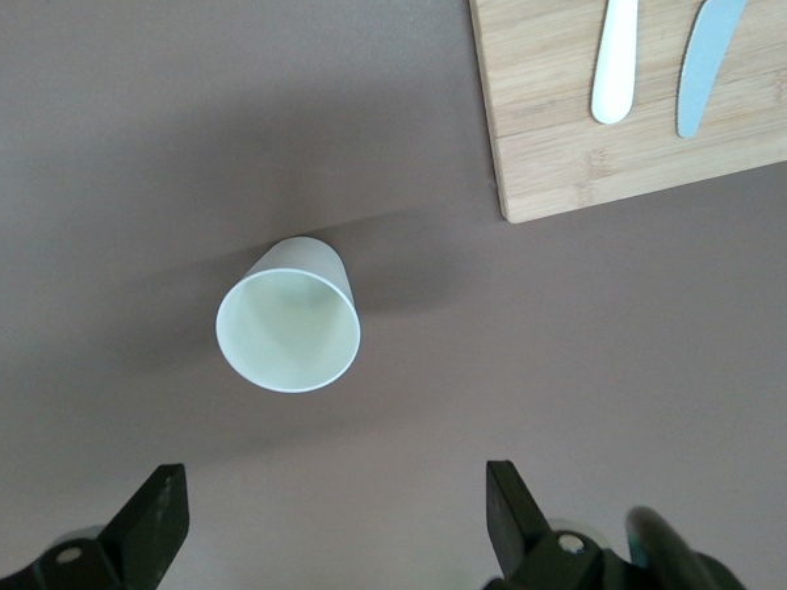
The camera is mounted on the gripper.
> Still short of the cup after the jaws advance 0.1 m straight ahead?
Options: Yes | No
Yes
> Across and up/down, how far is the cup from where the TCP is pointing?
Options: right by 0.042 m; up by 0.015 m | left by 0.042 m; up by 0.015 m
left by 0.042 m; up by 0.015 m
